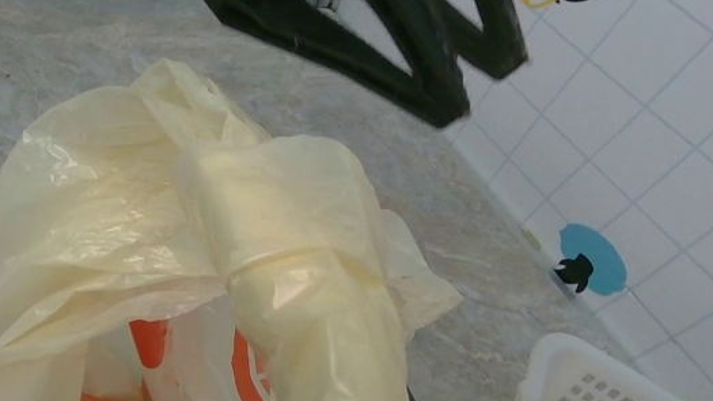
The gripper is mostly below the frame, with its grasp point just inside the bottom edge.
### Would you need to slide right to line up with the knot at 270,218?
nope

